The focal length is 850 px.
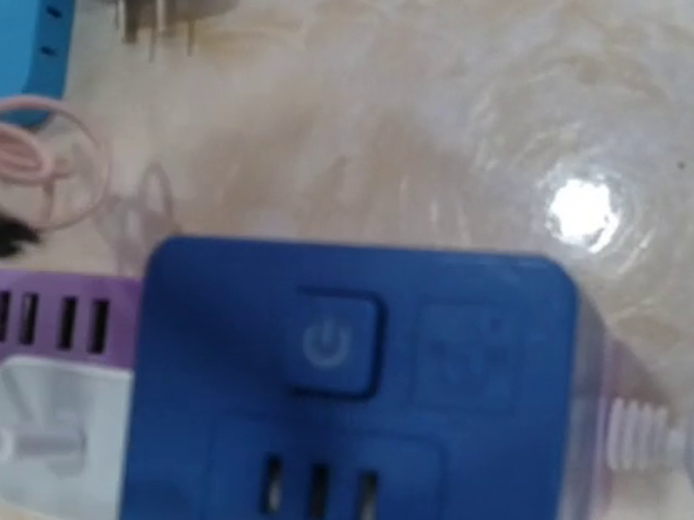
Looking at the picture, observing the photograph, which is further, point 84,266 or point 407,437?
point 84,266

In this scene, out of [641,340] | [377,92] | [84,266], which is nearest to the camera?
[641,340]

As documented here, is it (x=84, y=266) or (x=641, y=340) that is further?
(x=84, y=266)

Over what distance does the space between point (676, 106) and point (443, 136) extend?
5.4cm

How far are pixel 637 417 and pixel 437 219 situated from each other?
63mm

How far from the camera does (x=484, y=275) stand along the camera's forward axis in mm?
101

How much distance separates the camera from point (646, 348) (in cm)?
17.6

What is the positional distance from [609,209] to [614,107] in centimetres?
2.3

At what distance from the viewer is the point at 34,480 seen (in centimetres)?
14.1

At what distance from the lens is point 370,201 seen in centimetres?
20.5

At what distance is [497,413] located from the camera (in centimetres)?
9.8

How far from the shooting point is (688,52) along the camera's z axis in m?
0.18

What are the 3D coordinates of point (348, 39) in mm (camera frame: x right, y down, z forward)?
(0, -56, 212)

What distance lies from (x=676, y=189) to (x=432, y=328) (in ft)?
0.33

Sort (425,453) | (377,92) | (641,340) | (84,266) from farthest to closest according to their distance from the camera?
(84,266) → (377,92) → (641,340) → (425,453)

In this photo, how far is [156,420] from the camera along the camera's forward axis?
113 mm

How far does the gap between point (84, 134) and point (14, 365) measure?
110 millimetres

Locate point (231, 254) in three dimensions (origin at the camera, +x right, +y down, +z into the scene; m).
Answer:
(-0.015, -0.001, 0.113)

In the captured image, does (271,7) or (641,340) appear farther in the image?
(271,7)

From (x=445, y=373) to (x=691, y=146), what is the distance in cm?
10.7

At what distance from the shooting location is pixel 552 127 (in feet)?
0.62

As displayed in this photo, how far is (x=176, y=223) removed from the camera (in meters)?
0.23

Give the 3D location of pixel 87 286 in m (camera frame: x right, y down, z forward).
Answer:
(-0.061, 0.006, 0.196)
